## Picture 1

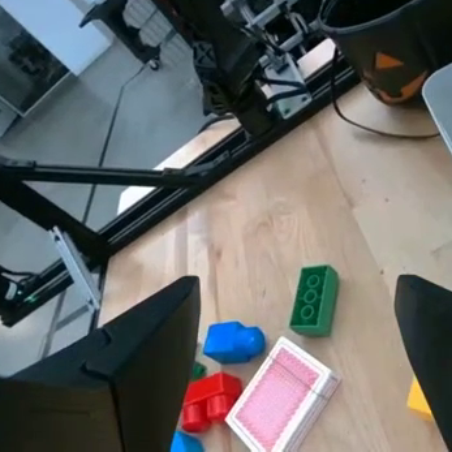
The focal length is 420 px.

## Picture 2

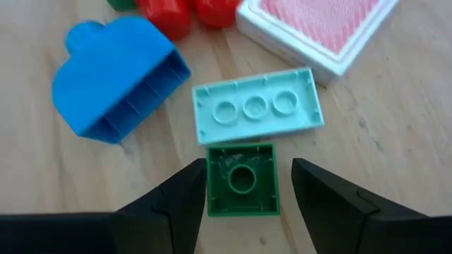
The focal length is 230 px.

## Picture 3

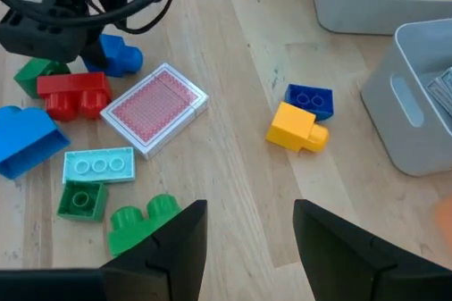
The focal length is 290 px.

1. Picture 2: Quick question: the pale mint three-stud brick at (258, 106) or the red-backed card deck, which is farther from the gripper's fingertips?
The red-backed card deck.
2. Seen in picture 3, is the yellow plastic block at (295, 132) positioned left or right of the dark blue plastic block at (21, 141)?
Right.
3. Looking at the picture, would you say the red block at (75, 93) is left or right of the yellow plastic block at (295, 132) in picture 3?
Left.
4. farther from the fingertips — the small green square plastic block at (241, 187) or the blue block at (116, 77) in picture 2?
The blue block.
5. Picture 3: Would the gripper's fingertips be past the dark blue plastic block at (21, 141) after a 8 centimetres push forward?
No.
